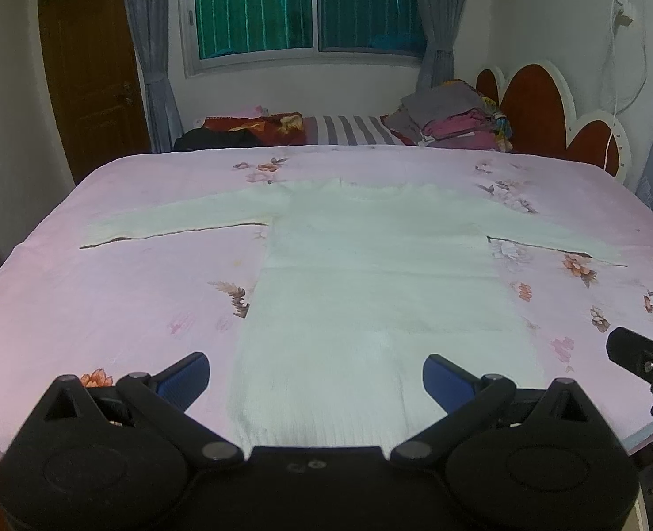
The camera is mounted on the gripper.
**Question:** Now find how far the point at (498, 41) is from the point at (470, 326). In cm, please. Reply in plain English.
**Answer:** The straight-line distance between the point at (470, 326) and the point at (498, 41) is 225.2cm.

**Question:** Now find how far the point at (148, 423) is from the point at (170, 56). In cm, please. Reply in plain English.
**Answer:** The straight-line distance between the point at (170, 56) and the point at (148, 423) is 239.1cm.

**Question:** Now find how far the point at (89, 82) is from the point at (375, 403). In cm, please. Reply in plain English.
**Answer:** The straight-line distance between the point at (375, 403) and the point at (89, 82) is 265.1cm.

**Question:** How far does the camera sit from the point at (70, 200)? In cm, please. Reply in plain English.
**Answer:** The point at (70, 200) appears at a camera distance of 64.3cm.

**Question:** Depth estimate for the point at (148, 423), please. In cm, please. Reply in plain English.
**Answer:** In this image, the depth of the point at (148, 423) is roughly 6.6cm.

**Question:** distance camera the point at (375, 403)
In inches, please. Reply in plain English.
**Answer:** From the lens, the point at (375, 403) is about 12.3in away.

